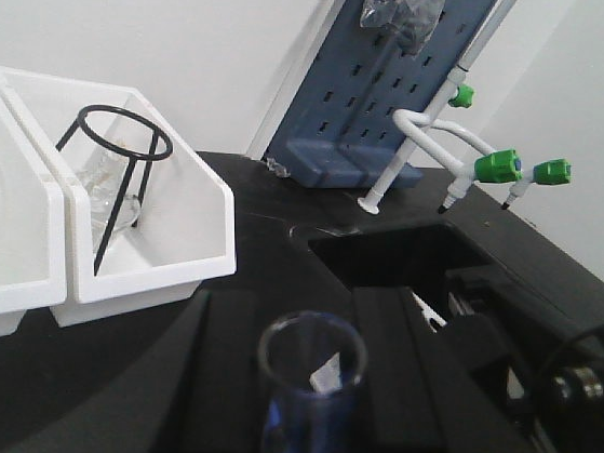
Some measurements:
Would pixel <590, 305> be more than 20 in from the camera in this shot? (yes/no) Yes
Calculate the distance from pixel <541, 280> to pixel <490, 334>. 91 cm
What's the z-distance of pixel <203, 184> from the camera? 49 cm
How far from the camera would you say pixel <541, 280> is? 107 cm
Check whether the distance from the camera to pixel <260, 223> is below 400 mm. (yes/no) No
